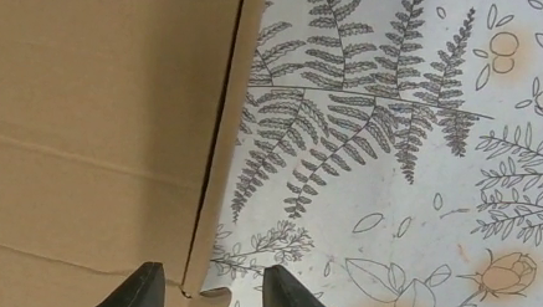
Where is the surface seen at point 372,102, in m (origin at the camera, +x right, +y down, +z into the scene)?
(0.035, -0.018, 0.199)

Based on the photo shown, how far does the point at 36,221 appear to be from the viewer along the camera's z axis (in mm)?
181

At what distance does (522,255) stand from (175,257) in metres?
0.13

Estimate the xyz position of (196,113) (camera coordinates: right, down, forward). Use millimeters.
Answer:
(-24, -12, 172)

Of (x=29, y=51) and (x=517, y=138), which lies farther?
(x=517, y=138)

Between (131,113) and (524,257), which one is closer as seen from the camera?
(131,113)

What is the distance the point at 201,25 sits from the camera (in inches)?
6.58

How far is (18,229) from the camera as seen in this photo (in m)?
0.18

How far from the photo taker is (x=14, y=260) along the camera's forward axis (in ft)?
0.60

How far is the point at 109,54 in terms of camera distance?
0.557 ft

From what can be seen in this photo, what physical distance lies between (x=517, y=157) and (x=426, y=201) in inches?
1.34

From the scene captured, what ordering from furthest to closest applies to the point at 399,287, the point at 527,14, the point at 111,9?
the point at 399,287 → the point at 527,14 → the point at 111,9

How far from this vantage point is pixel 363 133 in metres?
0.20

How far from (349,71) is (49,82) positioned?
103 millimetres

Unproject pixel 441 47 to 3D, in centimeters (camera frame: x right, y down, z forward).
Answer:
(5.7, -3.5, 19.4)

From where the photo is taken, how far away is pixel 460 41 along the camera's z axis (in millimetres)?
194

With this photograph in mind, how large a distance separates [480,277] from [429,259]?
20 mm

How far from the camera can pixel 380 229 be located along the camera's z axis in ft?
0.68

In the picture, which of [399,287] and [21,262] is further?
[399,287]

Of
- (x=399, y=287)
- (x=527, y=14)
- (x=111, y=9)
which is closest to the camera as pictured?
(x=111, y=9)

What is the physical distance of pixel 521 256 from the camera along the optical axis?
8.14 inches

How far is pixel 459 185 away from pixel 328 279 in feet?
0.20
